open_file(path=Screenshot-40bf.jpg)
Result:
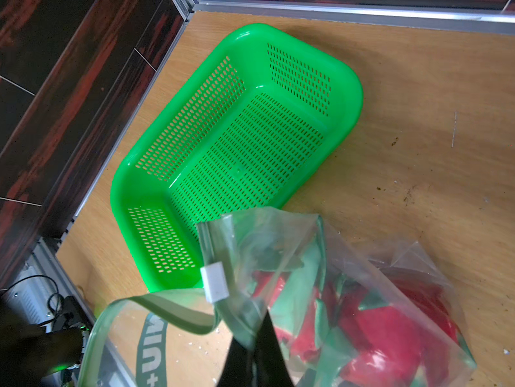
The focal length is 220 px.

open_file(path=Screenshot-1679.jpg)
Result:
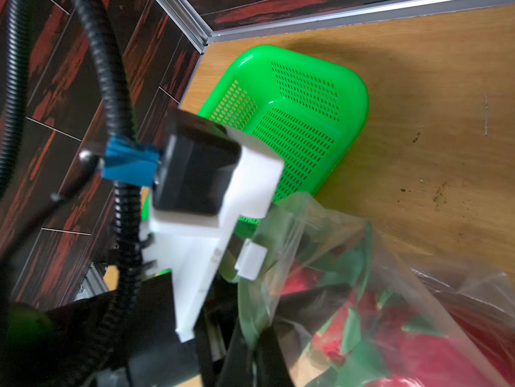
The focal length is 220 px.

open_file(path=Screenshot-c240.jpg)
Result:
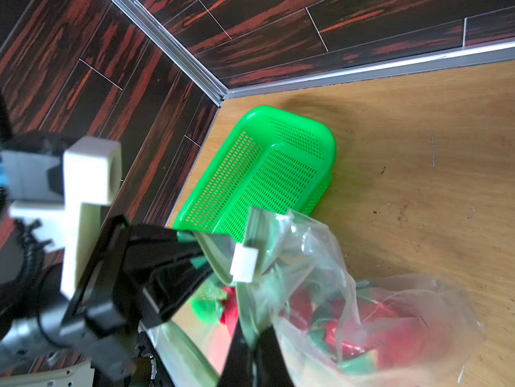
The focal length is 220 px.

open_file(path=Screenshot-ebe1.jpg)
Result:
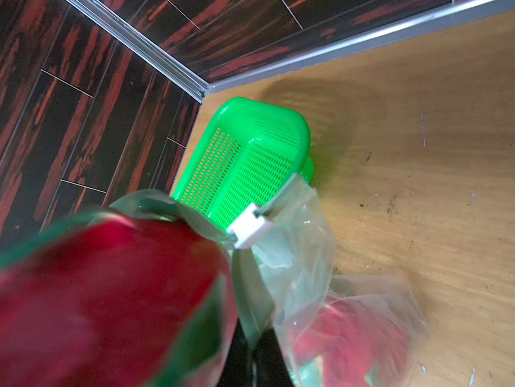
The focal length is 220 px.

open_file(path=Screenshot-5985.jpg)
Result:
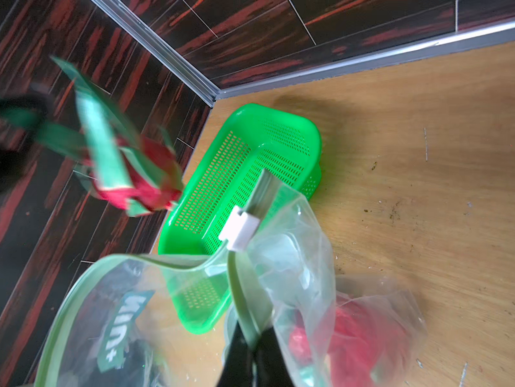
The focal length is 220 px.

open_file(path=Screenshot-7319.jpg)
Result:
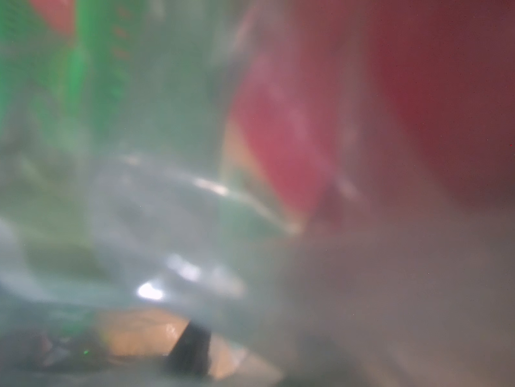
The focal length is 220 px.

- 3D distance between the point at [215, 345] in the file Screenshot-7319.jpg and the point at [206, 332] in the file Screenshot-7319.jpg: 0.6 cm
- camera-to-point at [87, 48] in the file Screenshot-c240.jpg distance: 54.5 cm
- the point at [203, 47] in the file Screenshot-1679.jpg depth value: 67.3 cm
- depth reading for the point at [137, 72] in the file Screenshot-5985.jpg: 64.7 cm
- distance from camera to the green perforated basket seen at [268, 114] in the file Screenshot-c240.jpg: 45.7 cm
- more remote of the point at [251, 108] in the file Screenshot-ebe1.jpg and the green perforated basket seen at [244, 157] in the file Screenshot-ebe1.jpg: the green perforated basket seen at [244, 157] in the file Screenshot-ebe1.jpg
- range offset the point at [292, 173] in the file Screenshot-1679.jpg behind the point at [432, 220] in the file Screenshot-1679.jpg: 10.5 cm
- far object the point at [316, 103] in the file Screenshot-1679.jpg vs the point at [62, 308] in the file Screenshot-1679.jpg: the point at [316, 103] in the file Screenshot-1679.jpg
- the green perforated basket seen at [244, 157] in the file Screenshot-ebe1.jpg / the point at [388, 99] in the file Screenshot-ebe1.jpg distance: 28.5 cm
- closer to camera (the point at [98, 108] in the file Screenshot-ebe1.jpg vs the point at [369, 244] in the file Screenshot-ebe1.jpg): the point at [369, 244] in the file Screenshot-ebe1.jpg
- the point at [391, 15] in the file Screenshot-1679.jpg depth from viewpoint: 36.9 cm
